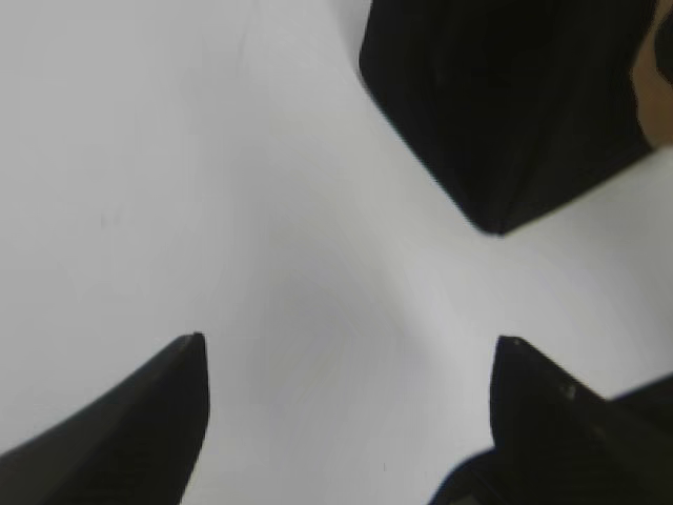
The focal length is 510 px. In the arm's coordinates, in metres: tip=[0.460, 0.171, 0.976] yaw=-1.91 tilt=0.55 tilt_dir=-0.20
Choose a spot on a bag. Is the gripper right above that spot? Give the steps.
Bag: pixel (504, 117)
Going straight down, the gripper lands at: (369, 349)
Offset right in the picture ≈ 0.090 m
Offset up in the picture ≈ 0.155 m
Picture right, in the arm's axes = (cos(yaw), sin(yaw)) = (cos(-1.91), sin(-1.91)) = (-0.333, -0.943)
Picture up, in the arm's axes = (-sin(yaw), cos(yaw)) = (0.943, -0.333)
Move = offset right × picture right + offset up × picture up = 0.090 × (-0.333, -0.943) + 0.155 × (0.943, -0.333) = (0.116, -0.136) m
Target = tip + move = (0.460, 0.171) + (0.116, -0.136) = (0.576, 0.035) m
Length of the move = √(0.116² + (-0.136)²) = 0.179 m
Lined up (within 0.02 m)? 0.179 ≥ 0.02, so no
